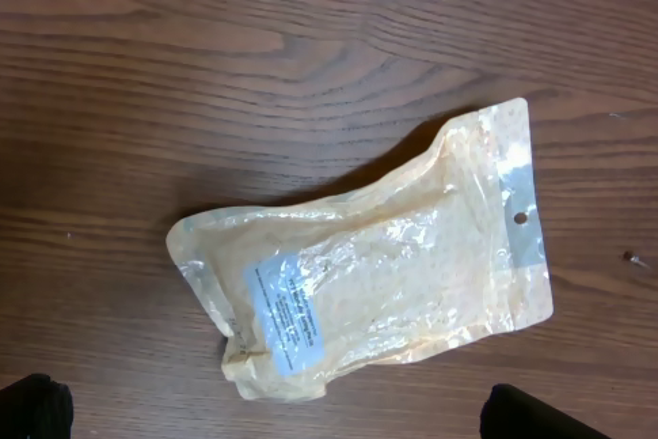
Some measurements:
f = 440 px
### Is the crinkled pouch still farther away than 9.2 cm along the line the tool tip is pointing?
Yes.

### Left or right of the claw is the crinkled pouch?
Right.

